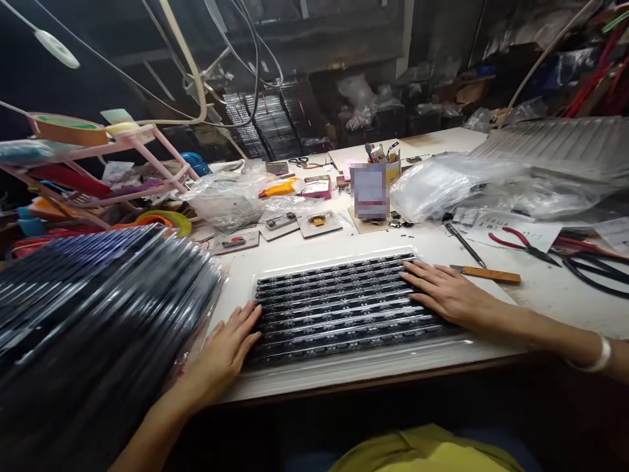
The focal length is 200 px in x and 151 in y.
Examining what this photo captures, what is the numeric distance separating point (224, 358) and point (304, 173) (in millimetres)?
865

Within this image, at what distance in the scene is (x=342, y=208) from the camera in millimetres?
598

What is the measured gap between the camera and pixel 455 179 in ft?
1.394

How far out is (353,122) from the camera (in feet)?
6.964

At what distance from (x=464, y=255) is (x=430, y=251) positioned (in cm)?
6.3

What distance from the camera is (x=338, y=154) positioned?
3.115 feet

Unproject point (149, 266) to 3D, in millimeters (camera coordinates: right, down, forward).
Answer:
(-243, 61, 332)

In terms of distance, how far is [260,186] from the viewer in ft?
2.162

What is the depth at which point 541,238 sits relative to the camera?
351mm

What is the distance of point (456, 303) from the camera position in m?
0.247

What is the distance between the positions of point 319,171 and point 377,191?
52.2cm

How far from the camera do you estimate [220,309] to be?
0.403 metres

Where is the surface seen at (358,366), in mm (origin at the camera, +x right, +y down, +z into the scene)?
(58, 223, 260)

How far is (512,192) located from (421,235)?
26.4cm

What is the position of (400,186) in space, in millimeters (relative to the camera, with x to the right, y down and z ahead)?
(246, -187, 559)

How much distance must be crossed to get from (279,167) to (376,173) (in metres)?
0.648

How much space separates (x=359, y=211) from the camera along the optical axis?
48.3 centimetres

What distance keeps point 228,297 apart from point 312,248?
213 mm
